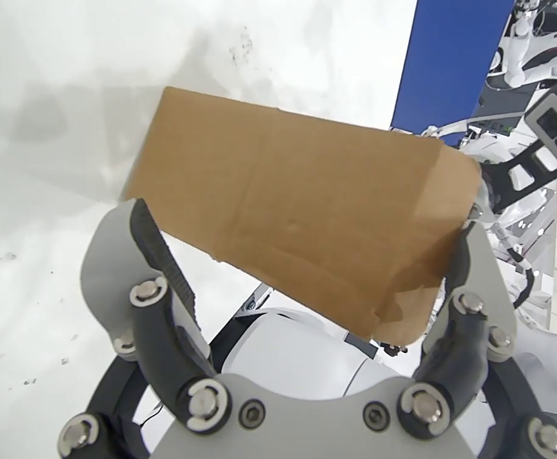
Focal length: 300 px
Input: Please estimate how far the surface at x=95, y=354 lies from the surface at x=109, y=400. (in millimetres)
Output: 180 mm
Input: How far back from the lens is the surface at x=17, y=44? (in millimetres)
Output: 117 mm
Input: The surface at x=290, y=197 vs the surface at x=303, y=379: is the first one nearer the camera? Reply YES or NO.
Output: YES
